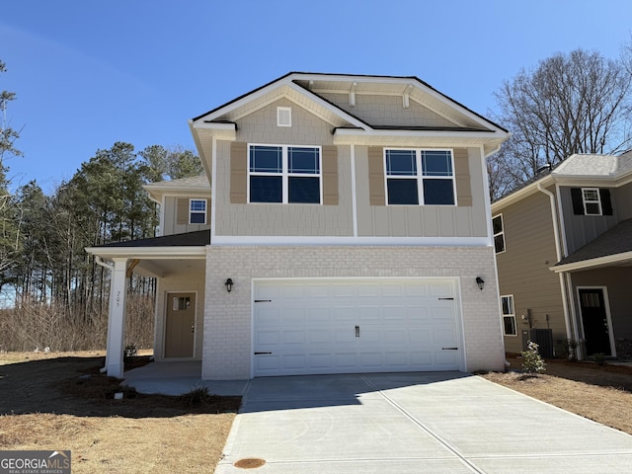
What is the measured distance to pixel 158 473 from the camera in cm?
421

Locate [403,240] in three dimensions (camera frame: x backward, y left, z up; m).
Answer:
(-10.84, -2.12, -0.08)

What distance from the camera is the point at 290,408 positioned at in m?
7.08

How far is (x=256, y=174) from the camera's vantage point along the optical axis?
10.6m

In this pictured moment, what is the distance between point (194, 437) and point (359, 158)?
763cm

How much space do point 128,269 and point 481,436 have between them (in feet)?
29.0

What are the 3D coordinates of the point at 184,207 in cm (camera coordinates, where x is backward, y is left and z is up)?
(-1527, 450, 99)

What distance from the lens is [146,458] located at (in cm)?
461

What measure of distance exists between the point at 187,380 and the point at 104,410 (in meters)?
2.82

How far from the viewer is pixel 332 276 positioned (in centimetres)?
1045

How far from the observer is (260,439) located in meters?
5.44

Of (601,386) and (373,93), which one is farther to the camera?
(373,93)

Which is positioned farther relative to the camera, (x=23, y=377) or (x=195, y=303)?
(x=195, y=303)

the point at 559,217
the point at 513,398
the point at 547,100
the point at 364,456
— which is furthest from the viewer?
the point at 547,100

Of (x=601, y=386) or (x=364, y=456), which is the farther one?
(x=601, y=386)

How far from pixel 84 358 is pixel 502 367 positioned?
1340cm

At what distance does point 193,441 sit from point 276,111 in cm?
805

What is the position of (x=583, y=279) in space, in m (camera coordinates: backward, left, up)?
(-13.62, -8.14, -1.31)

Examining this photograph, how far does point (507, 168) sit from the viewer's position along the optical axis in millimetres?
26375

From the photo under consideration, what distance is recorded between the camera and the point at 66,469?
4215 millimetres

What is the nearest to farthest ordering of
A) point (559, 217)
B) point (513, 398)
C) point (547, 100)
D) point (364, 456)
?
point (364, 456) < point (513, 398) < point (559, 217) < point (547, 100)

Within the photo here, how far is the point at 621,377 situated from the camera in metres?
9.73

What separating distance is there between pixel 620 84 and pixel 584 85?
1.73 meters
